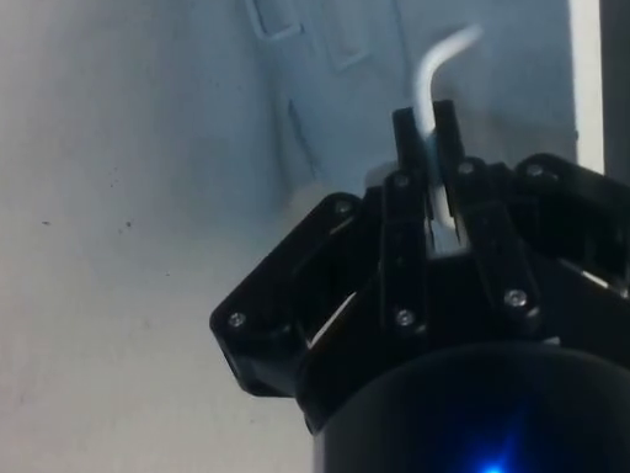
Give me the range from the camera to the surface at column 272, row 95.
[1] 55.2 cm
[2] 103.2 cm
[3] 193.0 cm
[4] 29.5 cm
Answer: [1]
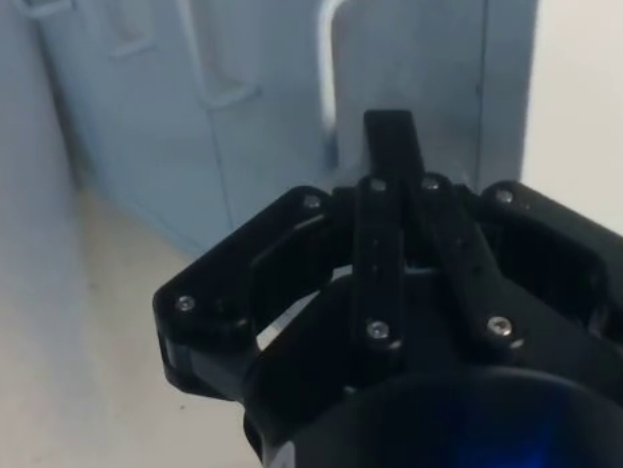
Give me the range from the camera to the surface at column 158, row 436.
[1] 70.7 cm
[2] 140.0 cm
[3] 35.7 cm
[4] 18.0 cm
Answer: [1]
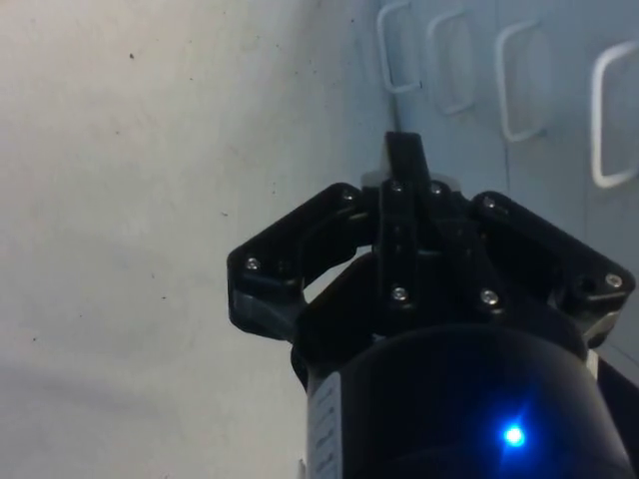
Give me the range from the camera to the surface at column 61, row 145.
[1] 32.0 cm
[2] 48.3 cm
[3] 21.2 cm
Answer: [2]
